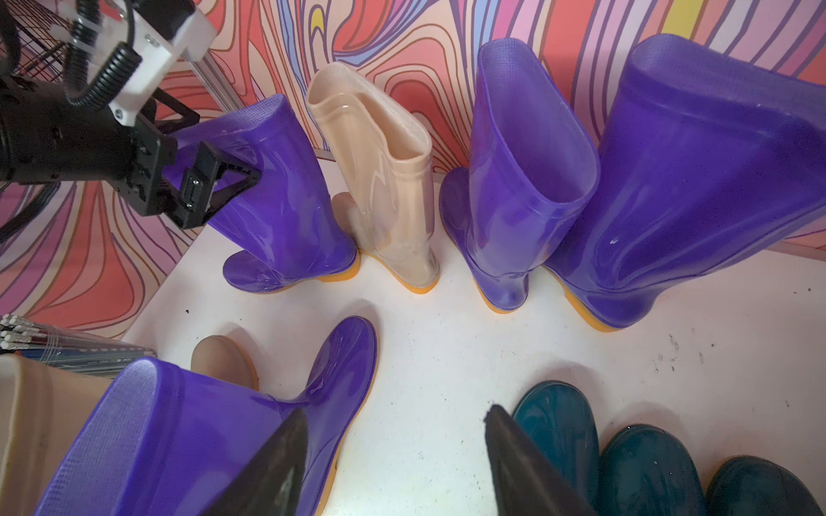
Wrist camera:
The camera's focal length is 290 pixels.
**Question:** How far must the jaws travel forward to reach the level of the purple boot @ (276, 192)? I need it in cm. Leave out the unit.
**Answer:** 24.8

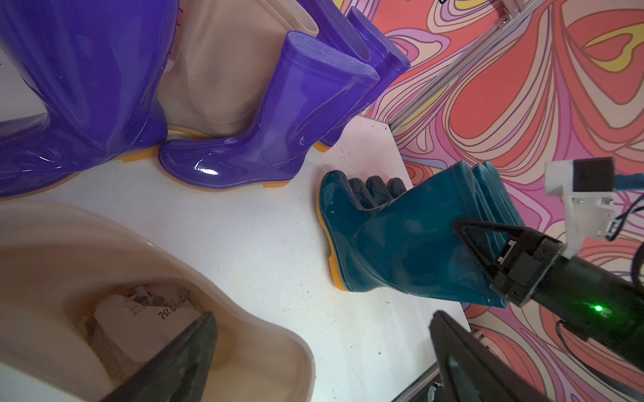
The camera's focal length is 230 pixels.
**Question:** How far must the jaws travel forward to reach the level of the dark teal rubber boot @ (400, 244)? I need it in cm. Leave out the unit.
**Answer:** 23.0

